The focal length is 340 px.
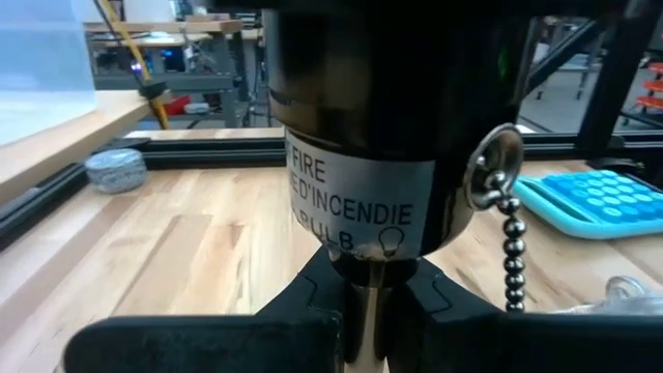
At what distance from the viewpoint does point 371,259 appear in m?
0.066

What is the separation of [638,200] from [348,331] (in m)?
0.358

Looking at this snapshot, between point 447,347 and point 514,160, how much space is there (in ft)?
0.114

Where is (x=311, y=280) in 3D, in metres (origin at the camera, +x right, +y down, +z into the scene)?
(-0.005, 0.019, 0.070)

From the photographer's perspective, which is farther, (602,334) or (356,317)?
(356,317)

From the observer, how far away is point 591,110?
0.440 meters

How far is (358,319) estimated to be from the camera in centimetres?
7.5

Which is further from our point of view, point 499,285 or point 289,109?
point 499,285

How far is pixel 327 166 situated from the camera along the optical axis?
61mm

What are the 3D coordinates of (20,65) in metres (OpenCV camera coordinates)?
(-0.470, -0.185, 0.497)

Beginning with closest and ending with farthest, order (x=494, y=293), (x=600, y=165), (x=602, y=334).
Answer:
1. (x=602, y=334)
2. (x=494, y=293)
3. (x=600, y=165)

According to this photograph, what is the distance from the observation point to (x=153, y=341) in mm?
35

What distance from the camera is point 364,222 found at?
0.063 meters

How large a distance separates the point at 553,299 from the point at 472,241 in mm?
76

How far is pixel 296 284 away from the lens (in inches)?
2.65

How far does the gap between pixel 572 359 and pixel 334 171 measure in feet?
0.138

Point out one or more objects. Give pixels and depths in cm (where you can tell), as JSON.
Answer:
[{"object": "black socket", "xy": [363, 124], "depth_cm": 5.5}, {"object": "ball chain", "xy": [510, 260]}, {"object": "narrow stem", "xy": [363, 305], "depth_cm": 7.3}]

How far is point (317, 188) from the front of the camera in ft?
0.211
